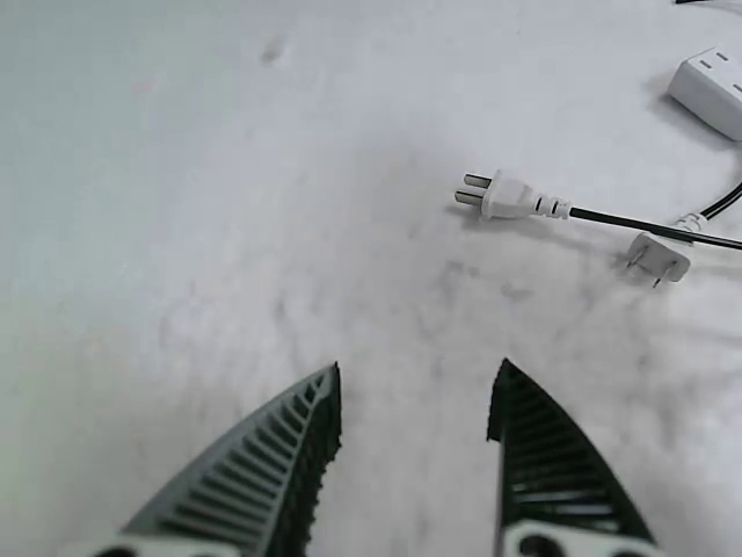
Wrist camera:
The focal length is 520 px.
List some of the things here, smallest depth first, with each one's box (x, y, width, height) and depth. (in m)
white power plug: [627, 214, 80, 73]; 0.220 m
white power plug: [456, 169, 116, 50]; 0.240 m
white power plug: [668, 48, 74, 94]; 0.261 m

